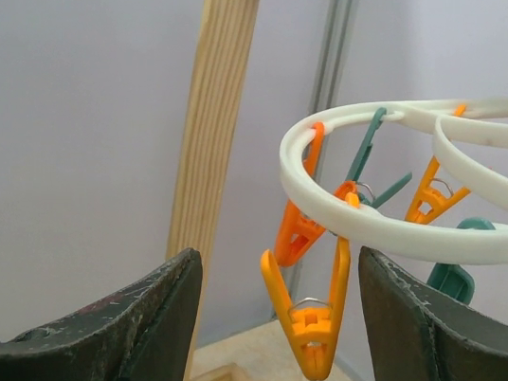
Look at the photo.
**Question:** For a person standing where the camera is and facing the same way, which hand, right or left, is nearer to the teal clip located at (451, 281)?
**Answer:** right

**Question:** From the camera's view, the orange clip located at (312, 324) is on which side of the teal clip located at (451, 281): right or left?
**Answer:** left

